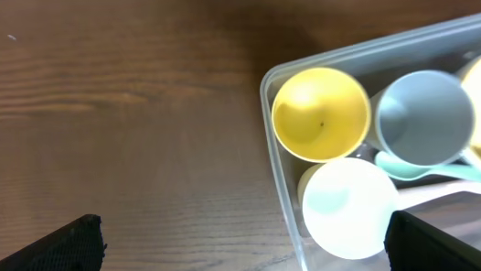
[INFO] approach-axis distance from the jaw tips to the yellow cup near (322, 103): 7.6in.
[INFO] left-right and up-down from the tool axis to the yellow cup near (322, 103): Right 3.2in and down 1.4in.
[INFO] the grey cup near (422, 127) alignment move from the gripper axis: Right 6.5in and down 1.9in.
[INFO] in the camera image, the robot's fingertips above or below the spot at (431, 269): Above.
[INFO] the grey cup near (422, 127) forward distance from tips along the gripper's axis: 6.5in.
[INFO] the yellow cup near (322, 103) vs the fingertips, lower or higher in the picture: Higher.
